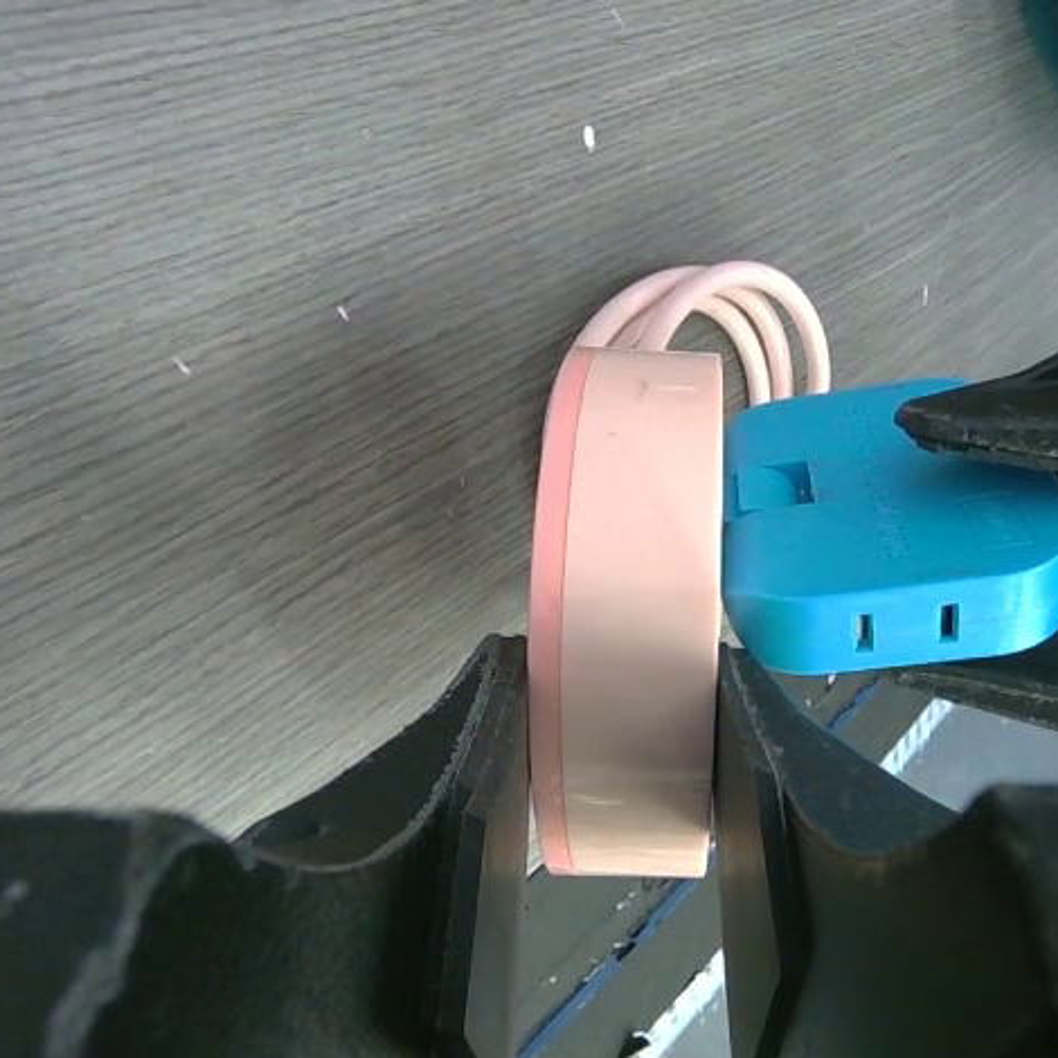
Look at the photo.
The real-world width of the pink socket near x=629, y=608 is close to 0.027 m.
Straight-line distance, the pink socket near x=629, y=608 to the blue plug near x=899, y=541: 0.044 m.
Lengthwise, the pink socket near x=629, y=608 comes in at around 0.083 m.
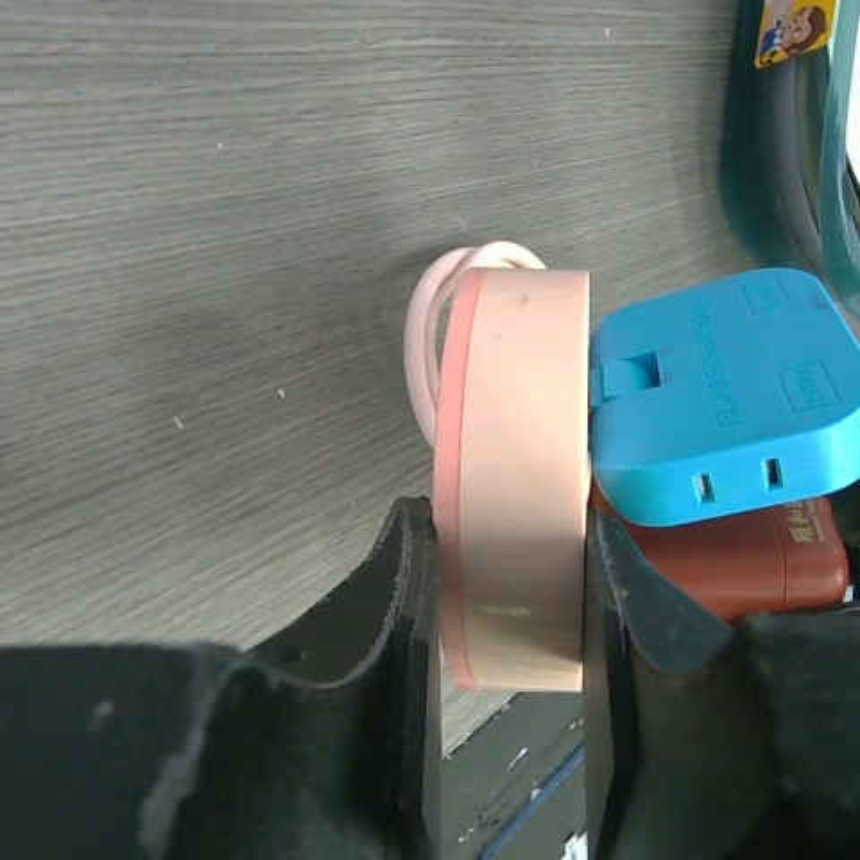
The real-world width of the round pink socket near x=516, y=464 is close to 0.028 m.
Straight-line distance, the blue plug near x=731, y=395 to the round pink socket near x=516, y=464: 0.045 m.
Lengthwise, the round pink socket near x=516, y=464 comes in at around 0.086 m.
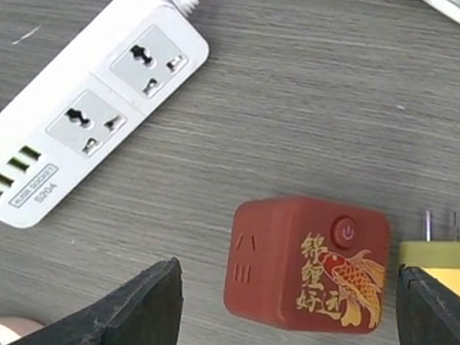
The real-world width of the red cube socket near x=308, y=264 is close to 0.074 m.
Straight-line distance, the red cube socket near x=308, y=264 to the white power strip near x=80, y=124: 0.162 m.
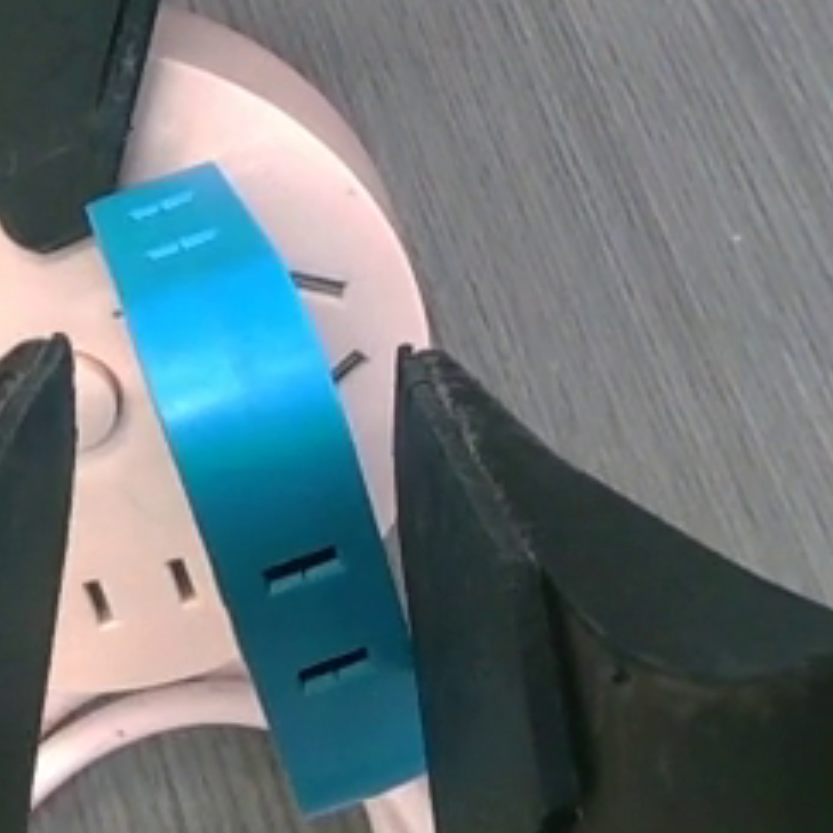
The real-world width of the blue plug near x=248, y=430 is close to 0.016 m.
